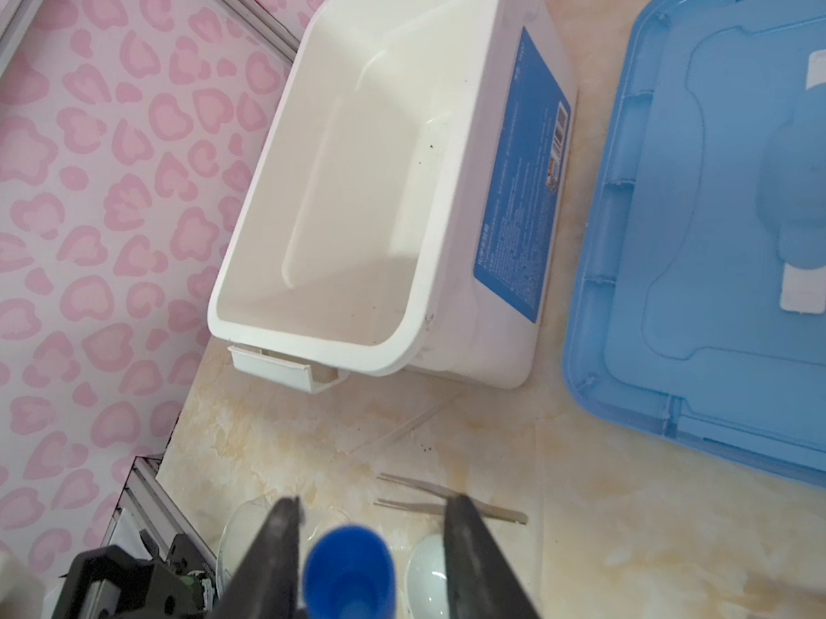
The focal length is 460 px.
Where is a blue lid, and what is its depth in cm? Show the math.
Location: (347, 567)
Edges: (303, 590), (395, 590)
Size in pixels = 395 − 303 = 92 px
True size ≈ 1.6 cm
Distance from the camera = focal length × true size / size in pixels = 460 × 1.6 / 92 = 8.0 cm
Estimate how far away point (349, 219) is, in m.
0.478
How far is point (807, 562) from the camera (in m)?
0.227
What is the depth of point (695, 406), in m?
0.275
